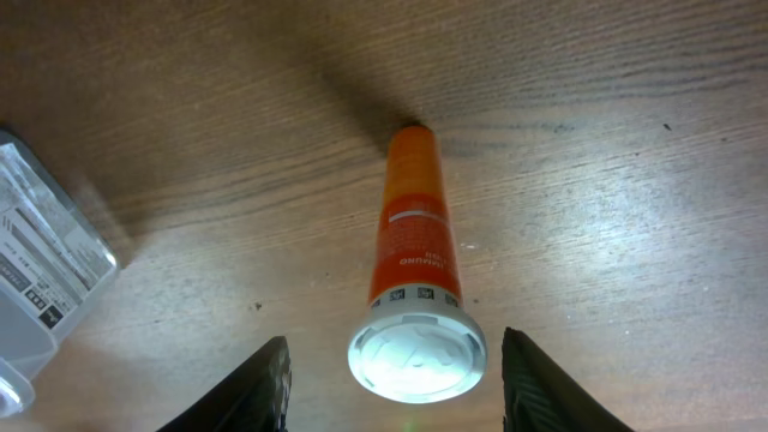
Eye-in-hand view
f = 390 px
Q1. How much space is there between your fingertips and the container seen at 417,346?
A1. about 1.0 cm

